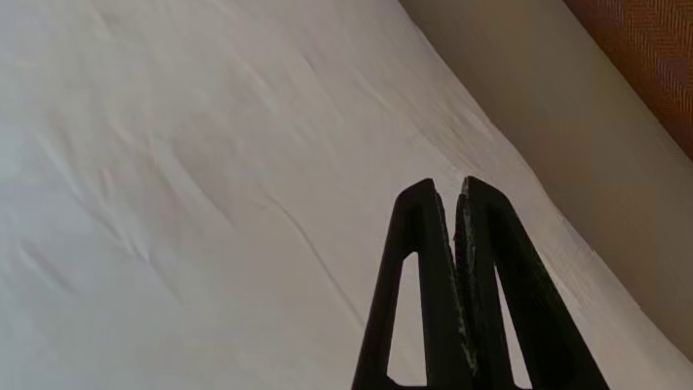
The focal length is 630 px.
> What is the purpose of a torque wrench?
Tightening fasteners to a specified torque
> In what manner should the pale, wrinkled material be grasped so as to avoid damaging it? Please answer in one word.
Gently
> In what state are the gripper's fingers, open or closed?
Closed, or very nearly so
> Distance of the spot located at (x=74, y=213) relative to the point at (x=224, y=106) (cm)? Digits only.
6.0
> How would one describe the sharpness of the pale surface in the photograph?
Somewhat soft and blurry
> What's the depth to the spot located at (x=74, y=213) (cm)? Digits only.
18.8
> need distance the point at (x=298, y=45) to the point at (x=662, y=376)
Give it in cm. Digits only.
20.9
> What's the distance from my viewpoint to the point at (x=298, y=45) (cm)? Digits only.
25.1
